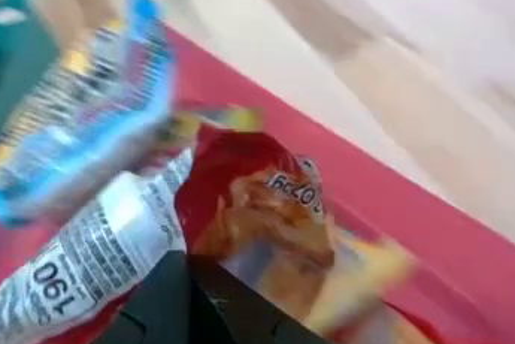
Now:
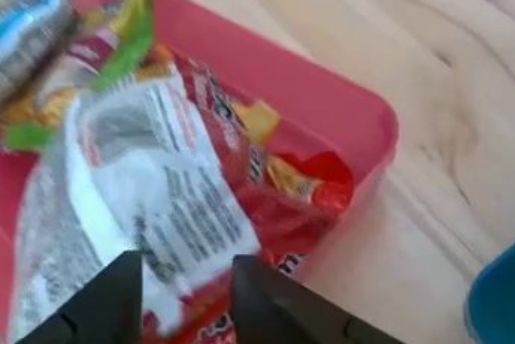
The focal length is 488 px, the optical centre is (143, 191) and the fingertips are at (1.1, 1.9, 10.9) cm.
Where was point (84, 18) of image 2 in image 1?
[178, 121]
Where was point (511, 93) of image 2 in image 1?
out of view
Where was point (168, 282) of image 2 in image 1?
out of view
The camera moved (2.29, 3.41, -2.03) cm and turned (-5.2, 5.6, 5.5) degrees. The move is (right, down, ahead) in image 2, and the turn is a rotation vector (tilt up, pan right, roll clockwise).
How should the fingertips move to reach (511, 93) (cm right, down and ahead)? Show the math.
Same point in image 1: out of view, so can't triangulate
Depth by eye ~ 22.7 cm
Right of the camera ~ 17.3 cm
Down from the camera ~ -4.6 cm
From the fingertips = (right, down, depth) - fingertips = (17.3, -4.6, 22.7) - (1.1, 1.9, 10.9) = (16.2, -6.5, 11.8) cm
Would the fingertips close on that exact spot? no
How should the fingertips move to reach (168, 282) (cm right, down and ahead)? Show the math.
Same point in image 1: out of view, so can't triangulate
Depth by eye ~ 13.1 cm
Right of the camera = (x - centre x) * depth / focal length = (168 - 143) * 13.1 / 488 = 0.7 cm
Down from the camera = (y - centre y) * depth / focal length = (282 - 191) * 13.1 / 488 = 2.4 cm
From the fingertips = (right, down, depth) - fingertips = (0.7, 2.4, 13.1) - (1.1, 1.9, 10.9) = (-0.4, 0.5, 2.2) cm
Would the fingertips close on that exact spot? no
